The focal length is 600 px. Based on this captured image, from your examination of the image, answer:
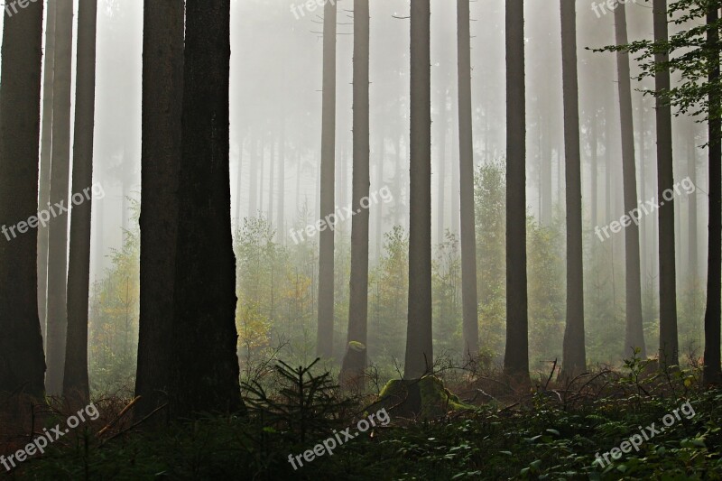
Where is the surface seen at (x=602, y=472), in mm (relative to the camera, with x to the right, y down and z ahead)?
(1872, 1798, 4676)

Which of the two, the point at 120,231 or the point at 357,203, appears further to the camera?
the point at 120,231

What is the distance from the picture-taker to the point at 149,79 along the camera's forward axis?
8.44 meters

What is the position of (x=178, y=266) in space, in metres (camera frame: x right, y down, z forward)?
(-1.86, 0.27, 6.14)

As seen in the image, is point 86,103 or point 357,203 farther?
point 357,203

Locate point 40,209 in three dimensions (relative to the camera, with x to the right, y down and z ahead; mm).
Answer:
(-9750, -932, 18328)

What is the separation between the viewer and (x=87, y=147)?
42.3 ft

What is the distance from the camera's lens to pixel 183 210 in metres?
6.21

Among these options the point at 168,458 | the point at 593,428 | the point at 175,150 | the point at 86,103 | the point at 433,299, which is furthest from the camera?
the point at 433,299

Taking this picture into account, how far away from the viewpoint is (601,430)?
6.58 metres

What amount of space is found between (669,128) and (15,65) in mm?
13621

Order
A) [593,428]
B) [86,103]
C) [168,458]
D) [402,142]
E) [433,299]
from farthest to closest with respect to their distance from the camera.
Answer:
1. [402,142]
2. [433,299]
3. [86,103]
4. [593,428]
5. [168,458]

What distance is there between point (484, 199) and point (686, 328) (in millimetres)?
12000

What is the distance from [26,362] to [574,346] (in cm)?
1293

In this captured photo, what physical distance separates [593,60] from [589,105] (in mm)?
3934

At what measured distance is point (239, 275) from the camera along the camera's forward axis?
1049 inches

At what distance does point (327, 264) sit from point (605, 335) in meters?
14.5

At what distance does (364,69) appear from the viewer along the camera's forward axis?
761 inches

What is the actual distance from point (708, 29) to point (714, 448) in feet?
22.4

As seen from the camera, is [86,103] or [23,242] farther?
[86,103]

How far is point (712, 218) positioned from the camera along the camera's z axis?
1093 cm

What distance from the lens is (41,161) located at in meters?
18.3

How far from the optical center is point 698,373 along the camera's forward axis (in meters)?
12.3
